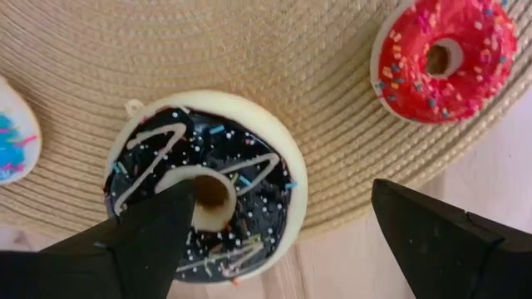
With respect to the chocolate-iced donut at pixel <202, 137>, the red donut at pixel <466, 26> is positioned to the right in the frame.
Sliding the chocolate-iced donut at pixel <202, 137> over to the red donut at pixel <466, 26> would move it in the image in this vertical direction: up.
